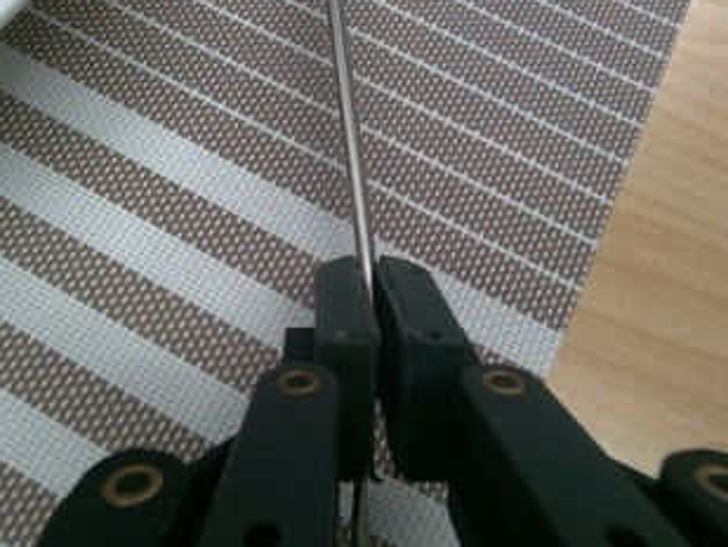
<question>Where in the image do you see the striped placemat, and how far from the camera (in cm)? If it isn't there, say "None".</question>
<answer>(116, 258), 11 cm</answer>
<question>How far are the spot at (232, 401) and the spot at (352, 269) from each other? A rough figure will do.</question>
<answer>4 cm.</answer>
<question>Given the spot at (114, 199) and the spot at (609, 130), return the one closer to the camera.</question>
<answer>The spot at (114, 199).</answer>
